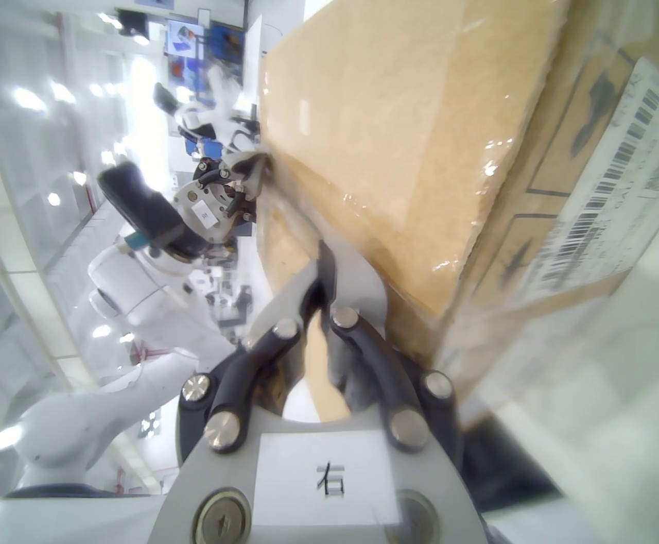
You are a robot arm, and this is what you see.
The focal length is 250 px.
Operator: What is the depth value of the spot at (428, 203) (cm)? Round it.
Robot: 11 centimetres
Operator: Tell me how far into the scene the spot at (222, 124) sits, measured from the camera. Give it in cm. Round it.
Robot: 214 centimetres
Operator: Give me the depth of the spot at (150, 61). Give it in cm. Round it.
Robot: 446 centimetres
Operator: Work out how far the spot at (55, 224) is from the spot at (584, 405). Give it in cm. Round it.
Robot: 701 centimetres
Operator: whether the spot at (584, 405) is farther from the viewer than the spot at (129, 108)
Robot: no
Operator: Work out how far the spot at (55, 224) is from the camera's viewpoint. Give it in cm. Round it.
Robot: 453 centimetres
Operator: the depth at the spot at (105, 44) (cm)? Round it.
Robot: 411 centimetres
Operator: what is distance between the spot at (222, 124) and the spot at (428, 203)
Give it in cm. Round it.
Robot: 254 centimetres
